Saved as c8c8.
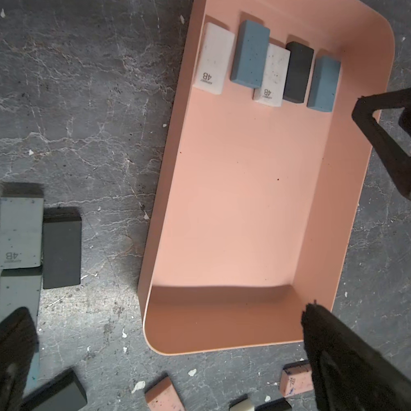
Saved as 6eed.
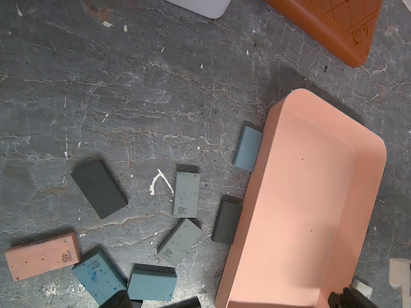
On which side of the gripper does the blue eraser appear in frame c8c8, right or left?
right
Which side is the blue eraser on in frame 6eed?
left
